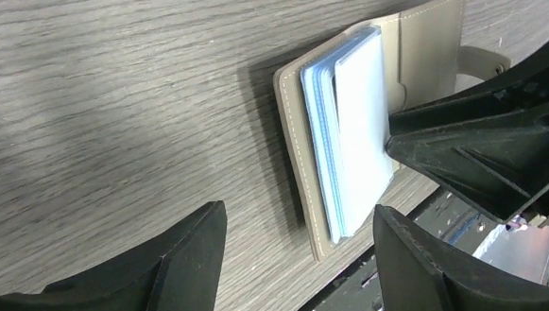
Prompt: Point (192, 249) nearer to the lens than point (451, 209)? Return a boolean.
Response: True

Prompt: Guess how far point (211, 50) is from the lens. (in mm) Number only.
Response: 160

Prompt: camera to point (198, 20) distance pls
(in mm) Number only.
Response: 154

